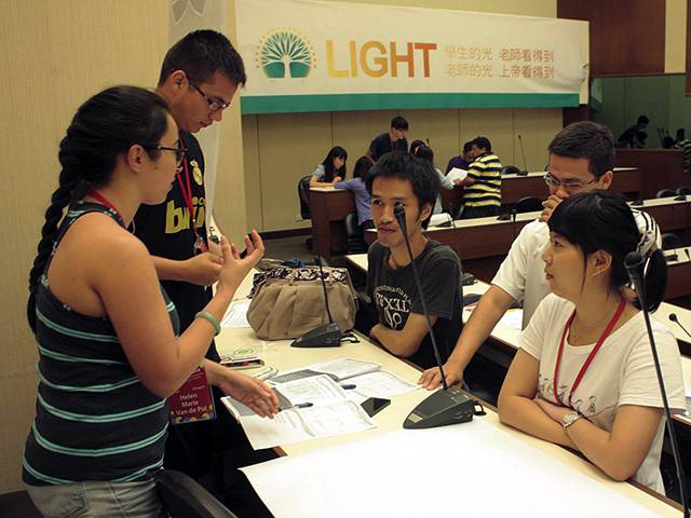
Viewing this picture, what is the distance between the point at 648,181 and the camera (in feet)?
34.1

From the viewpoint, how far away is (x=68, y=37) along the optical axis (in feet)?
9.12

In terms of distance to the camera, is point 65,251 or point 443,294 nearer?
point 65,251

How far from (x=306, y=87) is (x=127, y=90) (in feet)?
24.2

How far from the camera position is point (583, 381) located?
1.48m

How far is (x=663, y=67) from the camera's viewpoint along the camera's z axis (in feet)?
33.8

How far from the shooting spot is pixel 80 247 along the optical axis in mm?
1088

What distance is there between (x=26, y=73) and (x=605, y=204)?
2.24 m

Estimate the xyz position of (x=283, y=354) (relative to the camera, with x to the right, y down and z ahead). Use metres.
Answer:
(-0.20, 0.31, 2.24)

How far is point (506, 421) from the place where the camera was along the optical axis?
1584mm

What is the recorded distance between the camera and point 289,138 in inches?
359

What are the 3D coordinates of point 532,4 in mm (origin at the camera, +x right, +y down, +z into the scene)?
(2938, -3988, 10875)

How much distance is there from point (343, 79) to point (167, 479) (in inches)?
312

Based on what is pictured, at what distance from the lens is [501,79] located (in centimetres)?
996

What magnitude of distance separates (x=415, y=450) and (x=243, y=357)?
2.82 feet

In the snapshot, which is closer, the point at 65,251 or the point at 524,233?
the point at 65,251

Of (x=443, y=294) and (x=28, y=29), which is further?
(x=28, y=29)

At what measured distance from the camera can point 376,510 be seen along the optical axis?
1.25 metres

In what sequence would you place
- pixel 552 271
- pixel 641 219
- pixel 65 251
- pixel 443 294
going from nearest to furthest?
pixel 65 251 < pixel 552 271 < pixel 641 219 < pixel 443 294

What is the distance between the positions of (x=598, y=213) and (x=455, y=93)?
27.9 ft

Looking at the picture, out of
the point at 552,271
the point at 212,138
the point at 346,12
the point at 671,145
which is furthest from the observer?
the point at 671,145

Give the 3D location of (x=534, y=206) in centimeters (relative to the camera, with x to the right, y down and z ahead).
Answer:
(189, -52, 691)

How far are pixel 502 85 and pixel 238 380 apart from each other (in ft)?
30.1
